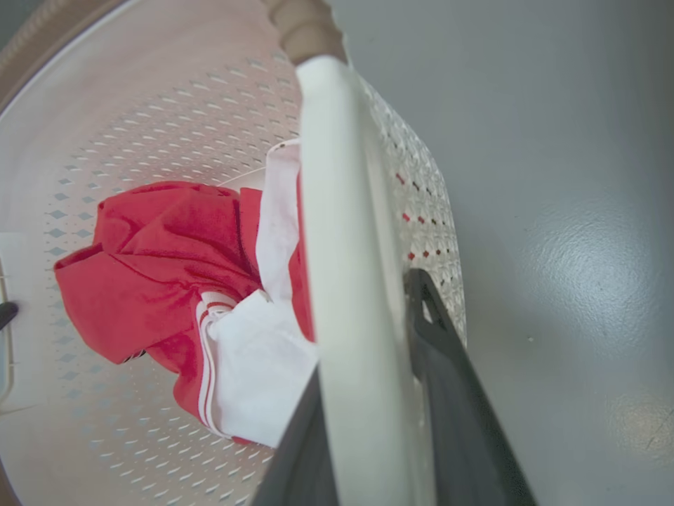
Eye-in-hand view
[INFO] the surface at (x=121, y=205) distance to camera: 9 inches.
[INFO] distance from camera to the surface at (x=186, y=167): 9 inches.
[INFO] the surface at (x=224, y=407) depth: 8 inches.
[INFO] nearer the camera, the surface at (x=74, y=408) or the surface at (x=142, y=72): The surface at (x=142, y=72).
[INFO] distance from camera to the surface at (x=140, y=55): 6 inches.
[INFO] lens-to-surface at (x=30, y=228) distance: 9 inches.
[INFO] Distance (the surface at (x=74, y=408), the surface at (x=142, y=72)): 9 inches.
